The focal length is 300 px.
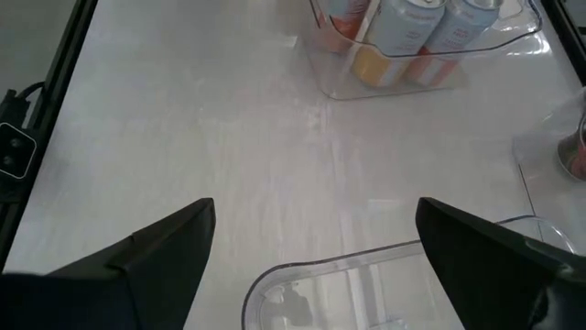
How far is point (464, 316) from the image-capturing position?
85 millimetres

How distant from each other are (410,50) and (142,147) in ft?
1.068

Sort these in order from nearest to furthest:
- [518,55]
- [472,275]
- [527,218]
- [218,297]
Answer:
[472,275]
[218,297]
[527,218]
[518,55]

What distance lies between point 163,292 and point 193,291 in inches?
0.73

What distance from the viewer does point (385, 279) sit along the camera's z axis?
30.7 cm

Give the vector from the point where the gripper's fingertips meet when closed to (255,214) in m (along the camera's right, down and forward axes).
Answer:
(-0.051, 0.035, 0.208)

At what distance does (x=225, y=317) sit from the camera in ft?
0.907

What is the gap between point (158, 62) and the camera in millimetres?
379

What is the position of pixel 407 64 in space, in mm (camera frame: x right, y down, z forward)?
(143, -124, 361)

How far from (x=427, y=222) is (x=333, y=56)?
0.358 meters

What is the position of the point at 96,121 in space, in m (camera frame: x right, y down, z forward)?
(-0.226, -0.050, 0.337)

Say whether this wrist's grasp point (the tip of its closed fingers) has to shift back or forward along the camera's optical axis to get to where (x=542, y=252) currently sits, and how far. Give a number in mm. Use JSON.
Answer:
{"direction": "back", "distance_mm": 42}

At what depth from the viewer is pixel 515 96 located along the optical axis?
430mm

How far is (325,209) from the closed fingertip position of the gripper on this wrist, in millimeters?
223

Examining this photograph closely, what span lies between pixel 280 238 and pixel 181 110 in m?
0.194

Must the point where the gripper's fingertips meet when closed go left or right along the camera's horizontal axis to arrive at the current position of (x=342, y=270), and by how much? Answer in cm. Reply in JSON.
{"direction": "right", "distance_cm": 4.2}

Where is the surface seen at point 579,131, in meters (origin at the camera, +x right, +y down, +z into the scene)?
(0.376, -0.044, 0.383)

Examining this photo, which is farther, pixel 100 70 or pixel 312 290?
pixel 100 70

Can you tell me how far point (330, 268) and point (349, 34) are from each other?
0.286m

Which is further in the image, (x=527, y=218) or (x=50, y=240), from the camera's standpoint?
(x=527, y=218)

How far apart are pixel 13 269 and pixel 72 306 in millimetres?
329

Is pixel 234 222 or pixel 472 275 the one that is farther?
pixel 234 222

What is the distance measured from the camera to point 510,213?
0.355 metres

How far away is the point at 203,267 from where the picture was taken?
0.313 feet

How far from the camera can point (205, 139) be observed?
0.345 m

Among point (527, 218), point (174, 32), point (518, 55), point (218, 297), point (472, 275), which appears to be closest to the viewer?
point (472, 275)

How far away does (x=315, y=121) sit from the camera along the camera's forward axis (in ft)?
1.221
